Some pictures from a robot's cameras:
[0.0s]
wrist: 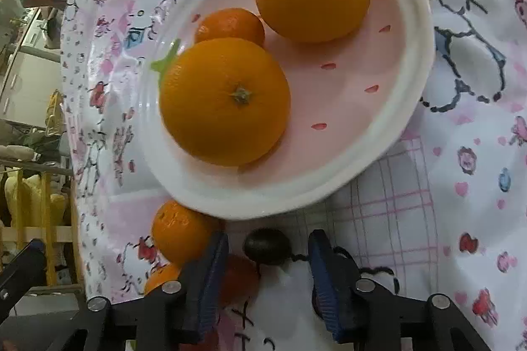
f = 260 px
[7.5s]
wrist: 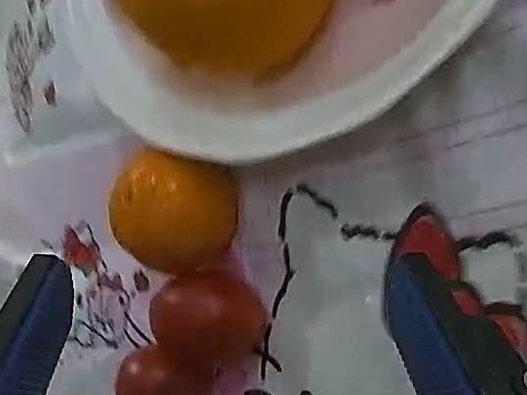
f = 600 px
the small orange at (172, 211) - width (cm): 4.2
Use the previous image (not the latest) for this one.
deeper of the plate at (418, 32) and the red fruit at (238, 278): red fruit
